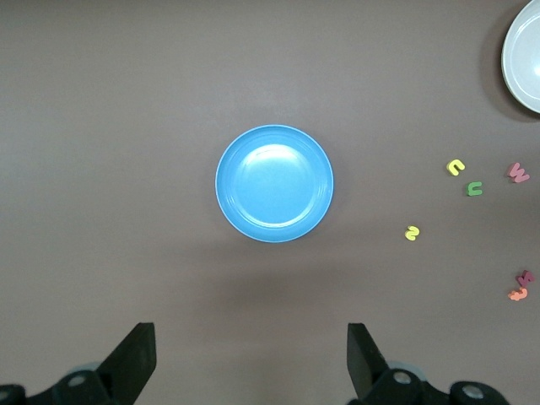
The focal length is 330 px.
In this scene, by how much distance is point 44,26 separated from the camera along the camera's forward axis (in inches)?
21.17

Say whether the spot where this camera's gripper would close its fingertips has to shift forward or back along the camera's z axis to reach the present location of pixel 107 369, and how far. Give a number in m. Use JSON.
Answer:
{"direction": "back", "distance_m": 0.050}

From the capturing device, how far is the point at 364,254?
1.918ft

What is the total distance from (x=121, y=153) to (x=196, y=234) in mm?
190

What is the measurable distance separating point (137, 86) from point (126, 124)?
67 mm

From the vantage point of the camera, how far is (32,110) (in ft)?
1.820

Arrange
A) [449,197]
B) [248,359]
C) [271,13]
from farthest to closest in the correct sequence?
[248,359]
[449,197]
[271,13]

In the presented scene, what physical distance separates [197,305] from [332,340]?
25.9cm

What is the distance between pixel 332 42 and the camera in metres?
0.539

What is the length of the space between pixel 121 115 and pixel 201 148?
0.146 meters

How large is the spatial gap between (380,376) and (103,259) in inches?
23.23

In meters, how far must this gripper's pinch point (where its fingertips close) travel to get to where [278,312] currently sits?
0.455

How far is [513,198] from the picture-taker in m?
0.571

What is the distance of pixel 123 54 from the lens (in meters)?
0.543

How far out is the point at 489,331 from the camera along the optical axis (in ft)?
1.976

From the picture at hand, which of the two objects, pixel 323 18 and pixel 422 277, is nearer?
pixel 323 18

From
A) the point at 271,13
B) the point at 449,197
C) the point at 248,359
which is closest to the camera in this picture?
the point at 271,13

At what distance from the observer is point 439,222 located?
576 millimetres

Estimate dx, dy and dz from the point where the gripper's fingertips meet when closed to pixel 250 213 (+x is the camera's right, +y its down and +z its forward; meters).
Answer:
(-0.029, -0.050, 0.404)

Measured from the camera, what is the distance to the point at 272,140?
552 millimetres

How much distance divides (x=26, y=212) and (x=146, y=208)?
0.709ft

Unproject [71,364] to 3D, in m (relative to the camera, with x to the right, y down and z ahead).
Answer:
(-0.382, 0.301, 0.615)

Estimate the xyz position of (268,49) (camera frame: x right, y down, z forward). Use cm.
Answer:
(-0.7, -26.1, 54.1)

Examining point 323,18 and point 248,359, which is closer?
point 323,18

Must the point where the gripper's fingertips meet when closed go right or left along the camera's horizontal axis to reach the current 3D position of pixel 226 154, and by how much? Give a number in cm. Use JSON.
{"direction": "left", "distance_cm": 6.6}

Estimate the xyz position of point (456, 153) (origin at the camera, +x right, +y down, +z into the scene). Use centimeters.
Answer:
(31.7, -9.2, 56.1)
